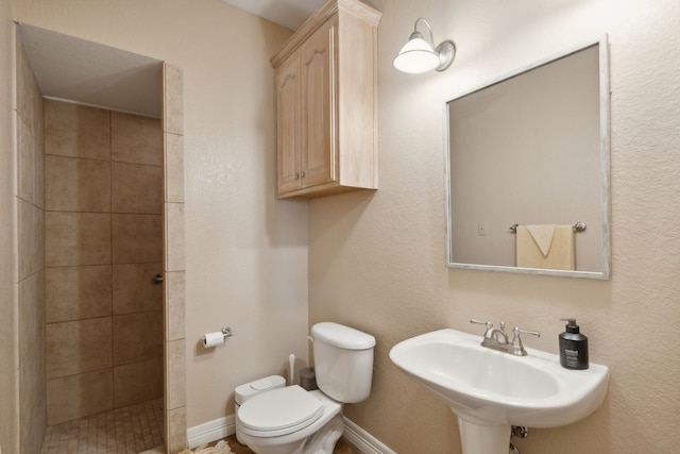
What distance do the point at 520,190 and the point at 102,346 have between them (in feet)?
9.34

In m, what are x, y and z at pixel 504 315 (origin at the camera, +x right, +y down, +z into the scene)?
(0.63, 0.34, 1.29)

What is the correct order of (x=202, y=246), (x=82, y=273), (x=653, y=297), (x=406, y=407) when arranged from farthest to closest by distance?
(x=82, y=273) > (x=202, y=246) > (x=406, y=407) > (x=653, y=297)

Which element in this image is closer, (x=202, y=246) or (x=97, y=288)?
(x=202, y=246)

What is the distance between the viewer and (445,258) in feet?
4.89

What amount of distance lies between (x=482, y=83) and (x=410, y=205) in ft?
1.98

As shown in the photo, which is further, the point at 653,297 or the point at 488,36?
the point at 488,36

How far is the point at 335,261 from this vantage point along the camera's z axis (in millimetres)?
2168

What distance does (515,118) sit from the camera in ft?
4.21

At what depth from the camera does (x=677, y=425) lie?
3.01ft

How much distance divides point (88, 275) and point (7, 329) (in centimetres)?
112

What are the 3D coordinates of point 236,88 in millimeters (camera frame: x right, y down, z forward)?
(-660, -880, 2143)

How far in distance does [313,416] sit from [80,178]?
2.26m

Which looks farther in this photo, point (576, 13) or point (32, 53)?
point (32, 53)

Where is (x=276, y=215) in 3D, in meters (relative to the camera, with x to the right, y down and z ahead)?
(-0.44, -0.08, 2.32)

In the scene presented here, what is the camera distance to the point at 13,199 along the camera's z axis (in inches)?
58.6

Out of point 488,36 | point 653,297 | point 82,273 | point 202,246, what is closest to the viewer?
point 653,297

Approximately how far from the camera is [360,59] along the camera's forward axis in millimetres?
1761

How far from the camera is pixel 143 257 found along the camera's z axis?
2609 mm

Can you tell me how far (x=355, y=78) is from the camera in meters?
1.74

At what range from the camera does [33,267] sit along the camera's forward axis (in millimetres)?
1854

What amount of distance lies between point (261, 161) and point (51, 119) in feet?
4.83

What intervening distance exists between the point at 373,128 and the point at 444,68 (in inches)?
18.2
